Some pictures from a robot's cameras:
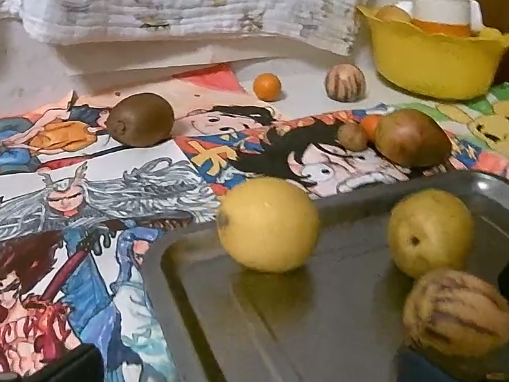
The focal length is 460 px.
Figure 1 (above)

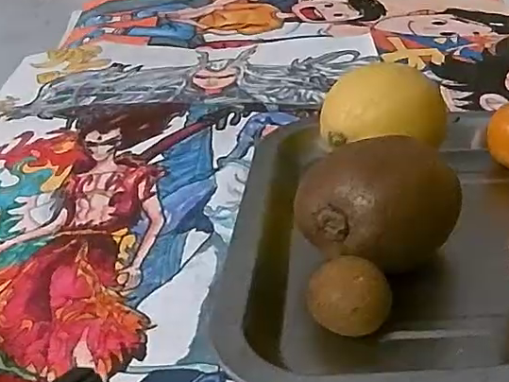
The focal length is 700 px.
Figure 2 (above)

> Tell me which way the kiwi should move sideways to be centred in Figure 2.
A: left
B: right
A
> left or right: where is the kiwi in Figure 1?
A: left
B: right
A
